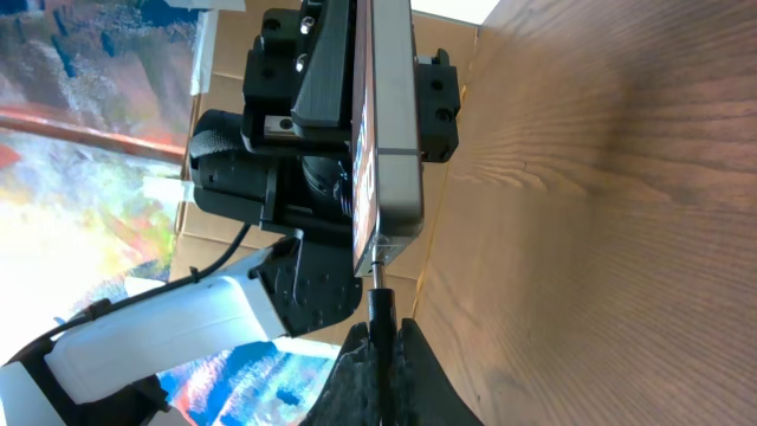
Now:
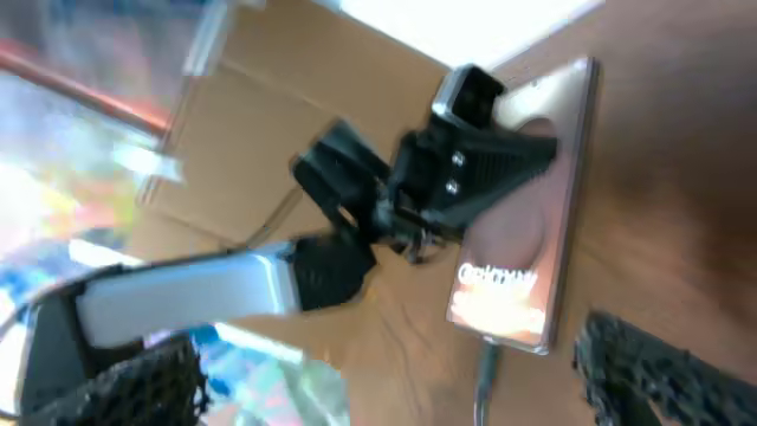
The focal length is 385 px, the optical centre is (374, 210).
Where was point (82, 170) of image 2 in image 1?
[119, 211]
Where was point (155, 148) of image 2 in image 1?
[180, 175]
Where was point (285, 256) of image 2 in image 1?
moved
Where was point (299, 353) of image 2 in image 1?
hidden
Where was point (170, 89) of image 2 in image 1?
[180, 115]
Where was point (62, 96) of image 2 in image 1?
[87, 145]
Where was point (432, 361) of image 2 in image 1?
[483, 341]
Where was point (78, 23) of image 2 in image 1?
[86, 73]
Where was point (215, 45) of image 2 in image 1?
[212, 61]
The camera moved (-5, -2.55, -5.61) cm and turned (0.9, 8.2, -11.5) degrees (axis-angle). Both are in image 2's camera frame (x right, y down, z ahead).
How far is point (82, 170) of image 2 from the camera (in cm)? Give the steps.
Same point in image 1: (119, 211)
Lens distortion: small
Corrected for the turn = (119, 211) rotated by (-0.9, -8.2, 11.5) degrees = (37, 155)
Parallax in x = 37 - 82 = -45 px
Pixels from centre = 37 - 374 = -337 px
Depth = (focal length · move right - pixels from centre · move ahead) / parallax = (385 · (-5) - (-337) · (-5.61)) / (-45) = (-1925 - 1890.57) / (-45) = -3815.57 / (-45) = 84.8 cm
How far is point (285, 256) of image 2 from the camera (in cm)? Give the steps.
Same point in image 1: it moved, so can't triangulate
Depth ≈ 32.5 cm
